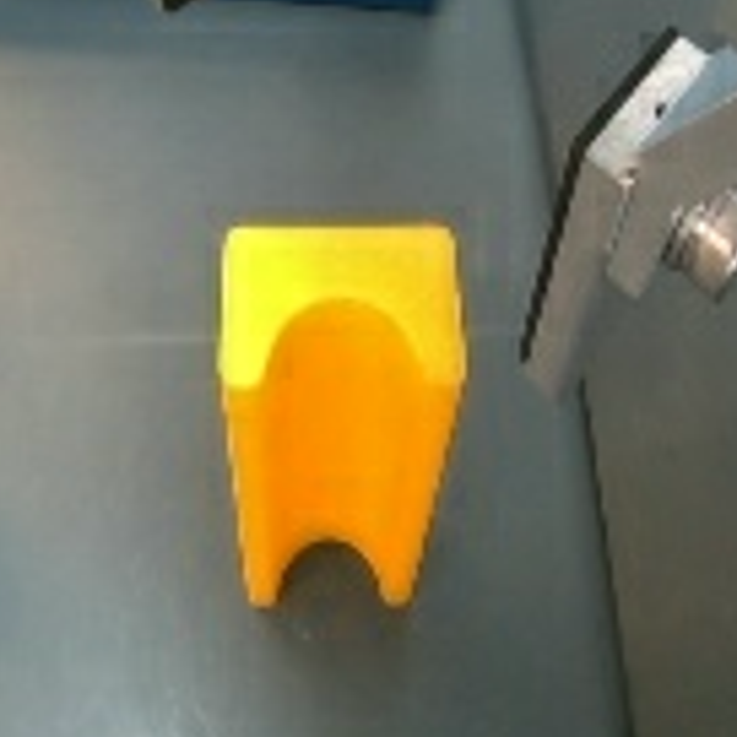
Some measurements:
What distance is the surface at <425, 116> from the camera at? roughly 0.323 m
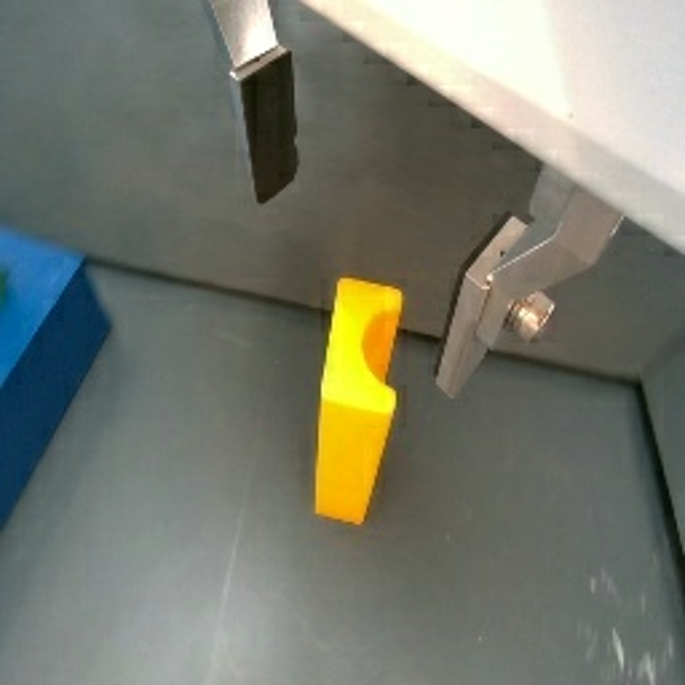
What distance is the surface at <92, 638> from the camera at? roughly 0.206 m
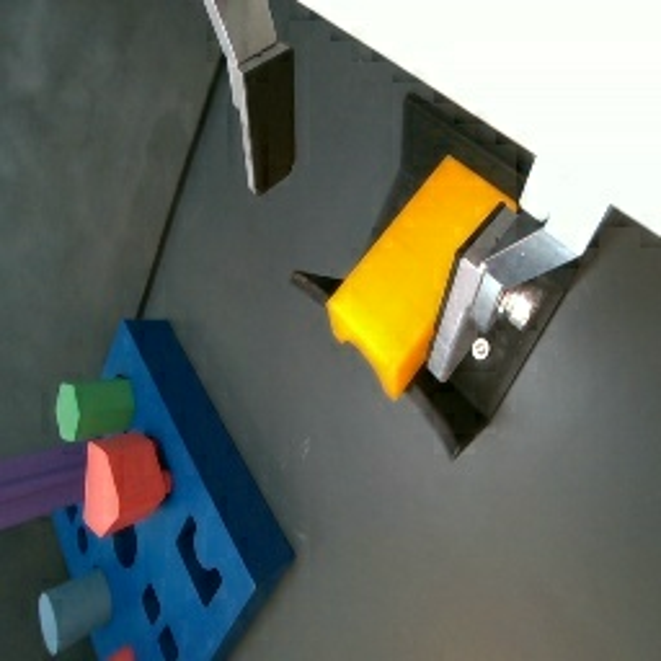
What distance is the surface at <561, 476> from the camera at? roughly 0.232 m
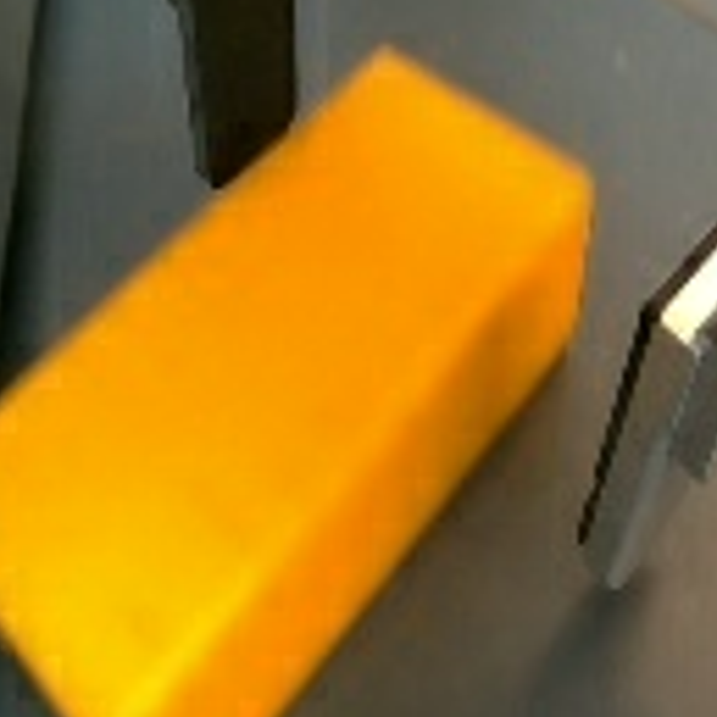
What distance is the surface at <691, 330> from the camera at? roughly 0.102 m
